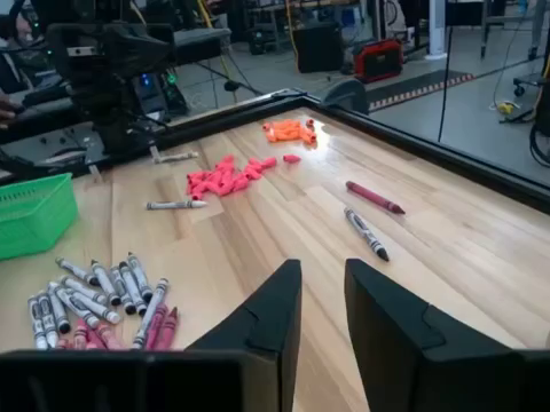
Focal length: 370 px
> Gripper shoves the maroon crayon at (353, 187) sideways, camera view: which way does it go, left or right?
Right
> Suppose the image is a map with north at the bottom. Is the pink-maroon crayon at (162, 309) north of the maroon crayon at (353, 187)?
Yes
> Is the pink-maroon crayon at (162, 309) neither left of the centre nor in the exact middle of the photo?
No
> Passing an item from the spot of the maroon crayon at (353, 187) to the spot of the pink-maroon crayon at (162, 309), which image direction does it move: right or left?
Left
